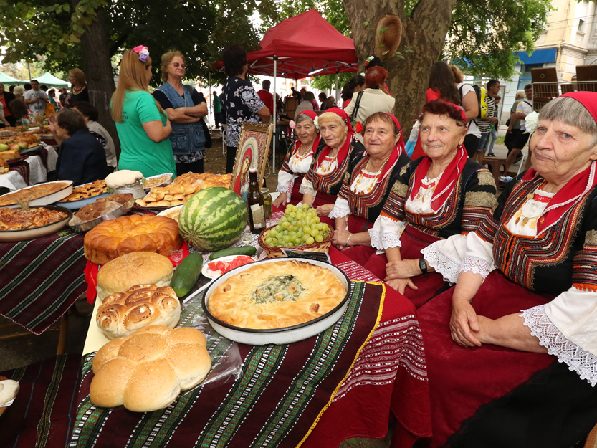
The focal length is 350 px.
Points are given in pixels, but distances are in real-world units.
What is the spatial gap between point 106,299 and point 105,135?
5.74 m

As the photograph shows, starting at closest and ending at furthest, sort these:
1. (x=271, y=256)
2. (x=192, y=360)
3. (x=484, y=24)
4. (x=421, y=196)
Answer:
(x=192, y=360)
(x=271, y=256)
(x=421, y=196)
(x=484, y=24)

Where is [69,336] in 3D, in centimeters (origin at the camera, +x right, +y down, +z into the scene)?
(-243, 119, 363)

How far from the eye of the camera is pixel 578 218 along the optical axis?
1.75 m

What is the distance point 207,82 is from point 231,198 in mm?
13798

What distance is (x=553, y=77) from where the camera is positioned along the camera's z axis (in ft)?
22.7

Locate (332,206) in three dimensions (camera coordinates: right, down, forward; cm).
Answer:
(33, -18, 349)

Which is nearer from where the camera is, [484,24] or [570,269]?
[570,269]

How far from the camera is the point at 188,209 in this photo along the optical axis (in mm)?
2143

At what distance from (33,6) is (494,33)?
18.1m

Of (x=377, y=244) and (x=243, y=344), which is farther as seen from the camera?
(x=377, y=244)

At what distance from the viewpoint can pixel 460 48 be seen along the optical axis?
17.3m

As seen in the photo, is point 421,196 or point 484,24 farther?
point 484,24

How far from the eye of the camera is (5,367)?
325 cm

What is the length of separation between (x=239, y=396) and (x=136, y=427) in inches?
14.2

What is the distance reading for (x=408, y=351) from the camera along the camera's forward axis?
1854 millimetres

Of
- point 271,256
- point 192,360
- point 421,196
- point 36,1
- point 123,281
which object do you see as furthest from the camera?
point 36,1

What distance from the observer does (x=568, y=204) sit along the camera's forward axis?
1.80 meters

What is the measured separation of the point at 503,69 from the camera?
1510cm

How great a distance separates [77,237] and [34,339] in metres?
2.12

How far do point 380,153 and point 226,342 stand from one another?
215 cm

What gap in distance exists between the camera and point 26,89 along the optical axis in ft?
54.2

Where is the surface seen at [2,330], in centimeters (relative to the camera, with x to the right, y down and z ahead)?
(-332, 120, 381)
